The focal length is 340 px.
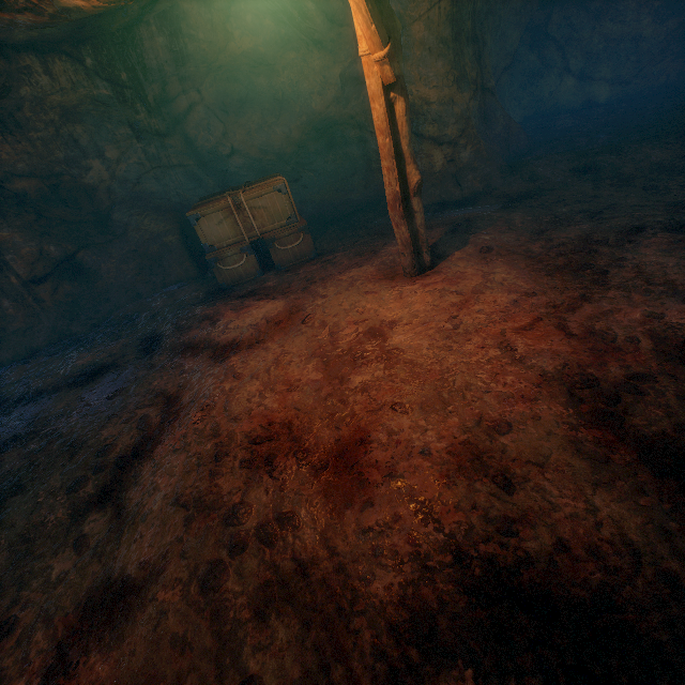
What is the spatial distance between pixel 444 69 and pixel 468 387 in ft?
23.9

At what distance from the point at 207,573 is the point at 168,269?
8463 millimetres

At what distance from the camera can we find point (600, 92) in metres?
12.2

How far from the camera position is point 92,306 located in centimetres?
884

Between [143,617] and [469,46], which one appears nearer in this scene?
[143,617]

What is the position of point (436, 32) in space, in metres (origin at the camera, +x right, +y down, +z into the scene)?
(1.84, -6.10, 6.74)

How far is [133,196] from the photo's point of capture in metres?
9.62

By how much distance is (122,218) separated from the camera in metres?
9.23

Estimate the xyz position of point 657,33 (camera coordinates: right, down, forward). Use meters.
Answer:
(10.04, -9.84, 10.91)

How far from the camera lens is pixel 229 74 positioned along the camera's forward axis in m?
8.88

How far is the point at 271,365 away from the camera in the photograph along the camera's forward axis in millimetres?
4410

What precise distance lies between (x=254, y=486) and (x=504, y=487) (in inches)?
75.5

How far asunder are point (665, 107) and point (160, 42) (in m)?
13.1

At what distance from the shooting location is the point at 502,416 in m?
2.83

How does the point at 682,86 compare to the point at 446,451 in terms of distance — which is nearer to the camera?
the point at 446,451

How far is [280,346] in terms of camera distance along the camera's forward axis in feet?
15.8

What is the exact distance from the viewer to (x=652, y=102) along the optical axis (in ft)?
34.1

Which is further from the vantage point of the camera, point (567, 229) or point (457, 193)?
point (457, 193)

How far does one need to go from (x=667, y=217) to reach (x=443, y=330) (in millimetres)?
3606

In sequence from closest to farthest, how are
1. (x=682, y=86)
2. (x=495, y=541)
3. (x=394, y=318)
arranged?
(x=495, y=541)
(x=394, y=318)
(x=682, y=86)

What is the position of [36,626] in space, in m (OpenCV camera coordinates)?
(-2.25, 2.09, 2.52)

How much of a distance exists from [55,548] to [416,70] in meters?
9.43

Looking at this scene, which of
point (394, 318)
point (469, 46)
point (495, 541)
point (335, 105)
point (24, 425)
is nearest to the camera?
point (495, 541)
